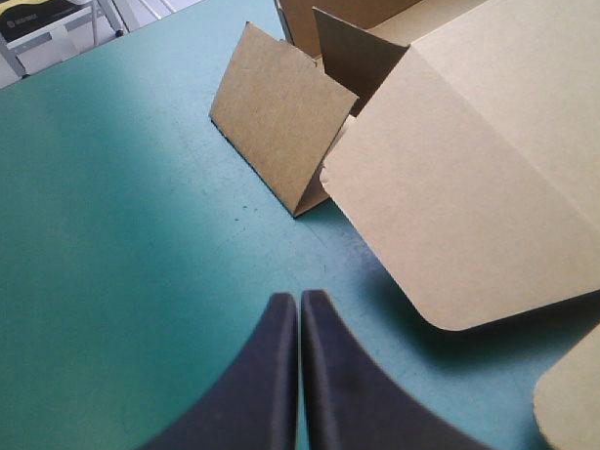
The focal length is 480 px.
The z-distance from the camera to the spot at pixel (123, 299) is 0.357m.
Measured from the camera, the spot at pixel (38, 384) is 0.326m away.
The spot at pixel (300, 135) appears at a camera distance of 0.382m.
